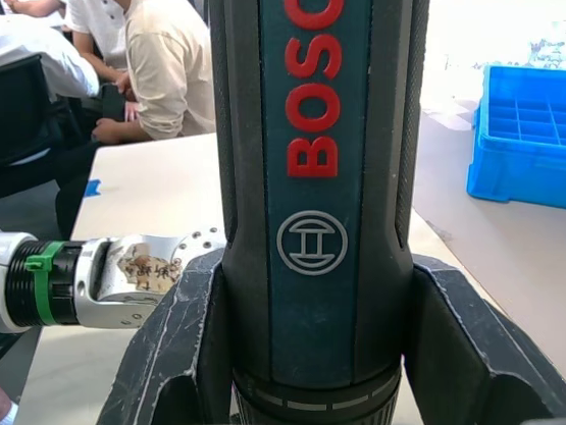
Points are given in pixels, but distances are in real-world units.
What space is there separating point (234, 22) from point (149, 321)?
0.160 ft

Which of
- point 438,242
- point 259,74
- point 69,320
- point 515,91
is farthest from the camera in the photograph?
point 515,91

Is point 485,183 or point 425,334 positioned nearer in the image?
point 425,334

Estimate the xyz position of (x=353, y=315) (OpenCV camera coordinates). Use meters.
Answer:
(0.013, 0.019, 0.072)

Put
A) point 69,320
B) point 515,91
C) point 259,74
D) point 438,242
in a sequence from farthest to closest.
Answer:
point 515,91 > point 438,242 > point 69,320 > point 259,74

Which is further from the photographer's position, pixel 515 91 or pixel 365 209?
pixel 515 91

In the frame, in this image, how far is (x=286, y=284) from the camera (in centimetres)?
7.1

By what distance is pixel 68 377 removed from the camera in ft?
0.97

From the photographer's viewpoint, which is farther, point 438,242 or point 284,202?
point 438,242

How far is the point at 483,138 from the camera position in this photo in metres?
0.42

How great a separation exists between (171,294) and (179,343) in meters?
0.01

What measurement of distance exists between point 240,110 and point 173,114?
1.03 meters

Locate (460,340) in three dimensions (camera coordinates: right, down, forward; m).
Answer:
(0.027, 0.020, 0.061)

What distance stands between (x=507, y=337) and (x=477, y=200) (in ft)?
1.49

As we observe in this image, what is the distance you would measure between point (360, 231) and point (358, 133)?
16 millimetres

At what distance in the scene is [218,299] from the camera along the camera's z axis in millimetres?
70

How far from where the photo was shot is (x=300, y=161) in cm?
6.4

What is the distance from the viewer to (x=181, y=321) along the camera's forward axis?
2.50 inches

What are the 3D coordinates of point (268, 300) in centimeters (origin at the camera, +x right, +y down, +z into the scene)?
(-0.2, 1.6, 7.2)

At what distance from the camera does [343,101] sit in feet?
0.20

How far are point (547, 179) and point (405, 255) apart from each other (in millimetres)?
448

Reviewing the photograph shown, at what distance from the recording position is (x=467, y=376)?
59 millimetres

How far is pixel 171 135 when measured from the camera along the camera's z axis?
105.7 cm
